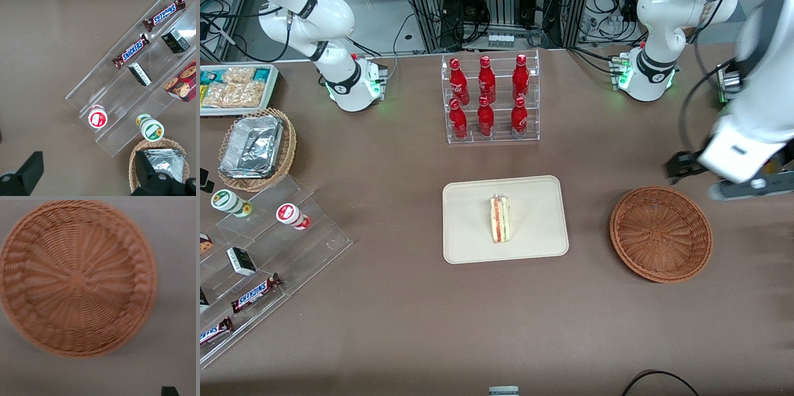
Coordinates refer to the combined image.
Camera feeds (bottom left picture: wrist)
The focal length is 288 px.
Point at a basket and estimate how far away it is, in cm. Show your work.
Position in the image: (76, 276)
Opposite edges: (10, 231), (143, 324)
Size in the image = √((143 - 10)² + (324 - 231)²) = 162 px
True size ≈ 29.0 cm
Depth = focal length · true size / size in the image = 288 · 29.0 / 162 = 51.6 cm
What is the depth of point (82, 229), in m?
0.538
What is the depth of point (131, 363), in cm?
60.5
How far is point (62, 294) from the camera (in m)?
0.570
